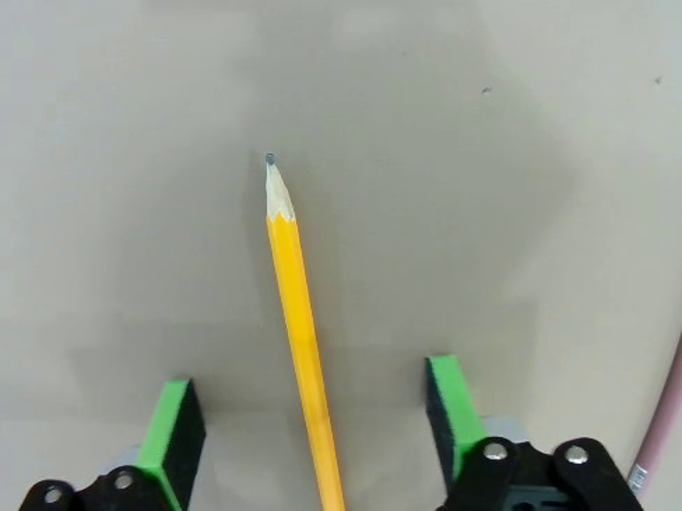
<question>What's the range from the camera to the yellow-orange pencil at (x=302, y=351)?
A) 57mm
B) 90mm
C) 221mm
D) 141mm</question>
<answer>D</answer>
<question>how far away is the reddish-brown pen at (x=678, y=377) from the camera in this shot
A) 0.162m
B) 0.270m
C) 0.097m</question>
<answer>A</answer>
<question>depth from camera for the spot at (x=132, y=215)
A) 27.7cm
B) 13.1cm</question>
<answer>B</answer>
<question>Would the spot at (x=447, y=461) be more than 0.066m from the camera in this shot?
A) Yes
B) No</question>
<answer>A</answer>
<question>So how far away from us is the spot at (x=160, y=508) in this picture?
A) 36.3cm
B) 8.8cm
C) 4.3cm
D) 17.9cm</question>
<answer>B</answer>
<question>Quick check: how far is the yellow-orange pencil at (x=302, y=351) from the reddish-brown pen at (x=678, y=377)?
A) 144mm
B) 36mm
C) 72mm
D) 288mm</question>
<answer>A</answer>
